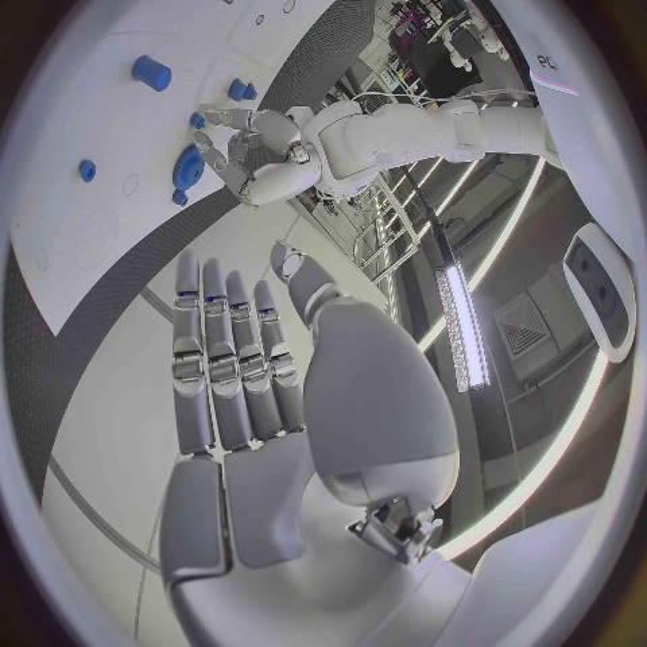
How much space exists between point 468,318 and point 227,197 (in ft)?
2.629

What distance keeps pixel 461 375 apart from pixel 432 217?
492 mm

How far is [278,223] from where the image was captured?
44.64 inches

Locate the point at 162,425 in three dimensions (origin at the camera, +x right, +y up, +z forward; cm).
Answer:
(-92.3, -49.2, 79.0)

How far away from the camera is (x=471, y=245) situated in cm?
197.0

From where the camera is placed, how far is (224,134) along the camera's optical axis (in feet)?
0.743

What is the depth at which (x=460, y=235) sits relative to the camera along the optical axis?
219.1cm

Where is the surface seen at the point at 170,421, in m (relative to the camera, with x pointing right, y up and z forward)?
(-0.880, -0.475, 0.824)

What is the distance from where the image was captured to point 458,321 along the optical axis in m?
0.505

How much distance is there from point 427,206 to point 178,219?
82.4 cm

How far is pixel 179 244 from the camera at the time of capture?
0.342 metres

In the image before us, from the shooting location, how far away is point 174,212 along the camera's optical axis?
0.245m

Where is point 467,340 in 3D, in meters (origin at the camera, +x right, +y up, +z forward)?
(0.481, -0.046, 0.470)

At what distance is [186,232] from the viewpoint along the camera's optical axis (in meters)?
0.341

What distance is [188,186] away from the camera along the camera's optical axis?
8.36 inches
